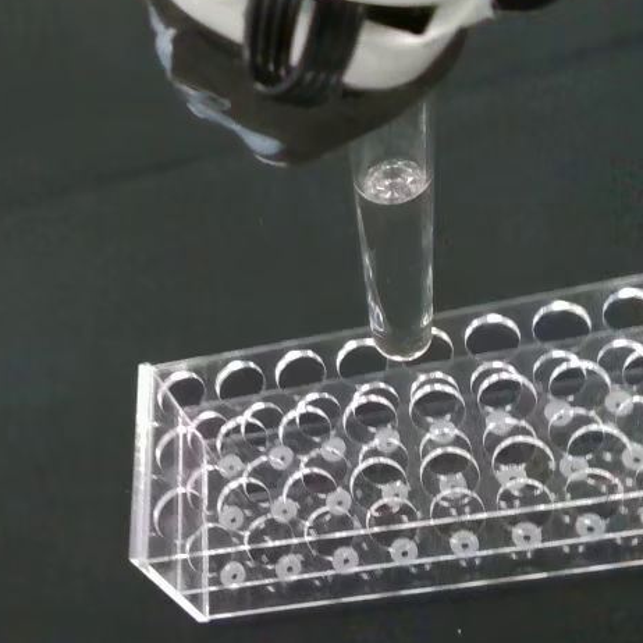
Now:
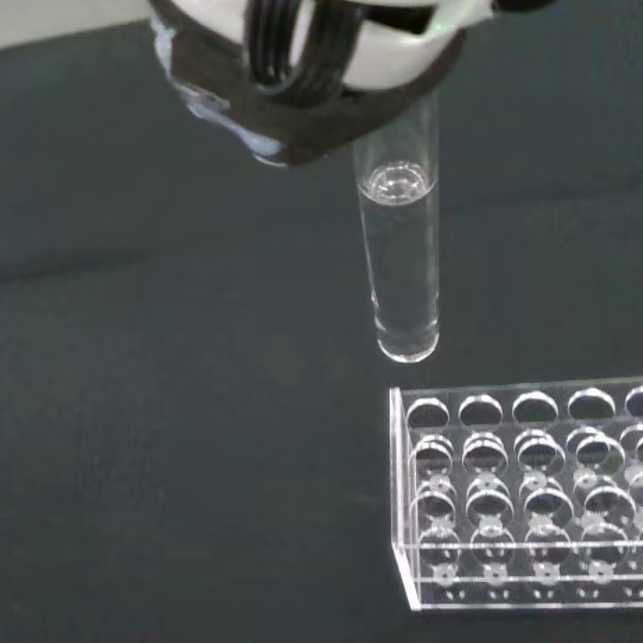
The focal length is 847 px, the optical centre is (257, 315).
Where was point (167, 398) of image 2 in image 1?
out of view
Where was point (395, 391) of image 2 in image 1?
[145, 369]
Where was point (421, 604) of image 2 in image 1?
[208, 615]
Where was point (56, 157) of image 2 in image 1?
out of view
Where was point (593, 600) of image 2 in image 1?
[402, 588]
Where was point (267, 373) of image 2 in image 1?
[50, 357]
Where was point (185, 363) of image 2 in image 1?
out of view
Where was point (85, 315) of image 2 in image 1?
out of view
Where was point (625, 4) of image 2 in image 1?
out of view
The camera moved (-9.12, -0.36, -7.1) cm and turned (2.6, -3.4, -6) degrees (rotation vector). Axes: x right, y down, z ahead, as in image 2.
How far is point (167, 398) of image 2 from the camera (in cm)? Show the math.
In image 1: out of view, so can't triangulate
Estimated depth ~ 52.5 cm
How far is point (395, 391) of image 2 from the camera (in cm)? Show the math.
In image 1: (145, 369)
Lens distortion: small
Without the rotation = (145, 369) rotated by (-2.6, 3.4, 6) degrees = (188, 398)
Parallax in x = 188 - 395 = -207 px
Pixels from centre = 188 - 257 = -69 px
Depth = (focal length * move right - pixels from centre * move ahead) / parallax = (847 * (-9.12) - (-69) * (-7.1)) / (-207) = (-7724.64 - 489.9) / (-207) = -8214.54 / (-207) = 39.7 cm
